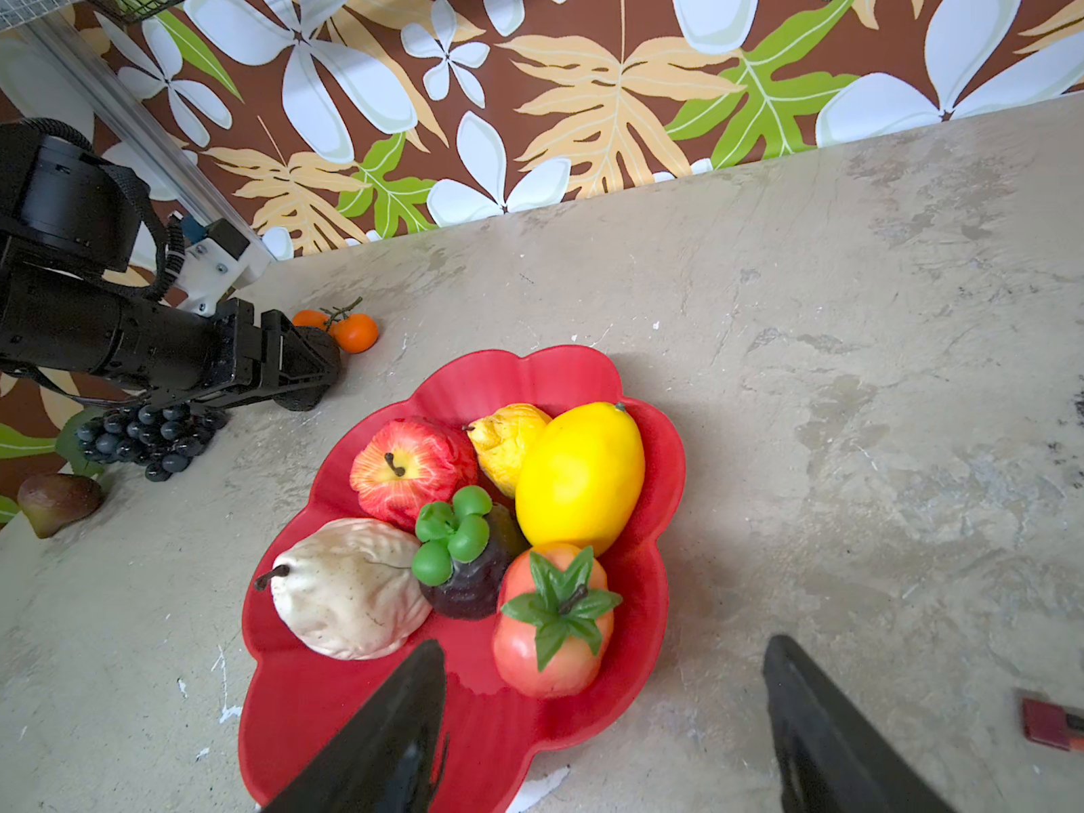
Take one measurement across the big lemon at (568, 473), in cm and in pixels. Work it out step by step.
Real size ≈ 6.3 cm
Edge pixels: (522, 468), (642, 483)
Size in pixels = √((642 − 522)² + (483 − 468)²) = 121 px
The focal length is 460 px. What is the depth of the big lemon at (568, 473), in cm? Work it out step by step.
Distance = focal length × real size / size in pixels = 460 × 6.3 / 121 = 24.0 cm
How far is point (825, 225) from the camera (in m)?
0.382
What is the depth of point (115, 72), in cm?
59.9
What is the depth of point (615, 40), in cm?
46.1
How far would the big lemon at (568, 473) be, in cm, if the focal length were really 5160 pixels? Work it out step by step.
Distance = focal length × real size / size in pixels = 5160 × 6.3 / 121 = 268.7 cm
